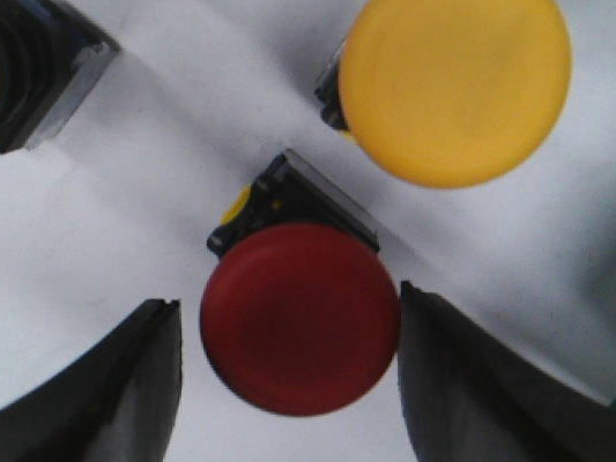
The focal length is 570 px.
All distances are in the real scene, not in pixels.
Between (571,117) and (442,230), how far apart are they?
50mm

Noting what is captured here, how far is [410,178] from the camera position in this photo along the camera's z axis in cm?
10.2

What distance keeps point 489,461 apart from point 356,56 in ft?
0.212

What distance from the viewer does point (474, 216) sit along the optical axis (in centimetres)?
18.1

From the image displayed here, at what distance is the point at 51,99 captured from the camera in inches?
5.50

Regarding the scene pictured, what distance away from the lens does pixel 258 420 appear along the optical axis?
20.1cm

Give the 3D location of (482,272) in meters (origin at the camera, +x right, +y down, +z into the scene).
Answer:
(0.056, 0.013, 0.186)

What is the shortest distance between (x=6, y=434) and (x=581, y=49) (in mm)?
170

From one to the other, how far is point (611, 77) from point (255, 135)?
0.106 m

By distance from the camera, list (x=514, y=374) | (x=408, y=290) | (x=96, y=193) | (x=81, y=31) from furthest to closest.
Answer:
(x=96, y=193)
(x=81, y=31)
(x=408, y=290)
(x=514, y=374)

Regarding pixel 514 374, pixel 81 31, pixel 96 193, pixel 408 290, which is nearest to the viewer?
pixel 514 374

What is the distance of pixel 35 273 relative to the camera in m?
0.183

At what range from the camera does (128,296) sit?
0.610 ft

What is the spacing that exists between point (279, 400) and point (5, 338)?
123mm

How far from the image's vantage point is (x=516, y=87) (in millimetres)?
95

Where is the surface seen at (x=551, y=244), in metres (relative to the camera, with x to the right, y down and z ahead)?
(0.077, 0.004, 0.184)

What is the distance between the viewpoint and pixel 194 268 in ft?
0.602

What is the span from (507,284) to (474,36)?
4.47 inches

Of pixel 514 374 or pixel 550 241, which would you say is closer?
pixel 514 374

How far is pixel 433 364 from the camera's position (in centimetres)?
10.6

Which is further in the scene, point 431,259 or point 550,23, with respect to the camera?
point 431,259

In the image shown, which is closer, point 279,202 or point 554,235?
point 279,202

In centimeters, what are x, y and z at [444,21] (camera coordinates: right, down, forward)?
(2.2, -3.4, 9.2)
